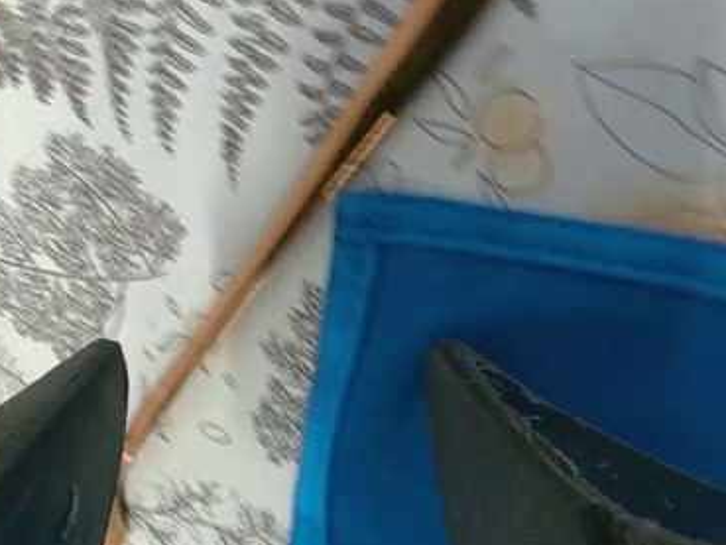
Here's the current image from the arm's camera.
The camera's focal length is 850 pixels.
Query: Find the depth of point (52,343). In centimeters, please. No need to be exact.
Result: 21
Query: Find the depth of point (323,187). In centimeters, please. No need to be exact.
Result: 16
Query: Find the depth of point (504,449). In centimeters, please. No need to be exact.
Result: 10
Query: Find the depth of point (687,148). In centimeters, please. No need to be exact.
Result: 13
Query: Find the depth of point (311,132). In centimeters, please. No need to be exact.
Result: 16
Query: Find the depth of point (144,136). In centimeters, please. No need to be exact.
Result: 18
